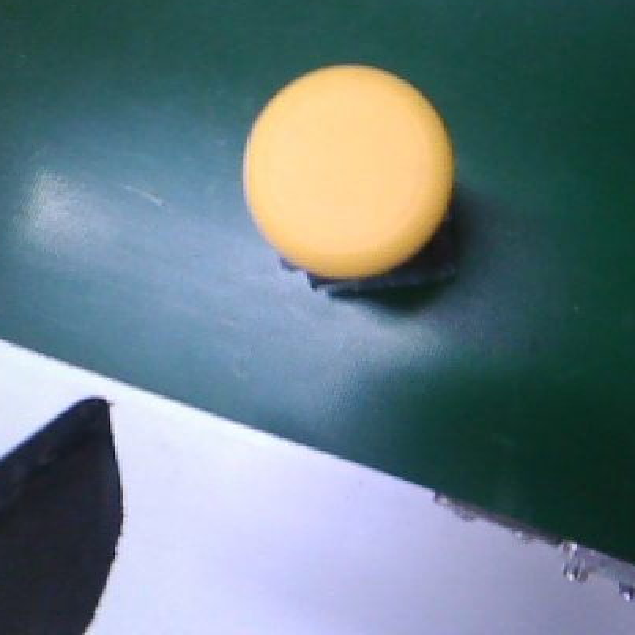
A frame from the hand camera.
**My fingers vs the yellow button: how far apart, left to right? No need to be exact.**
My estimate is 9 millimetres left.

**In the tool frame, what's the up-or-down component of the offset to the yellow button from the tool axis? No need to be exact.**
Go 36 millimetres up.

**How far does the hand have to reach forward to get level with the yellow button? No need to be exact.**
38 millimetres.

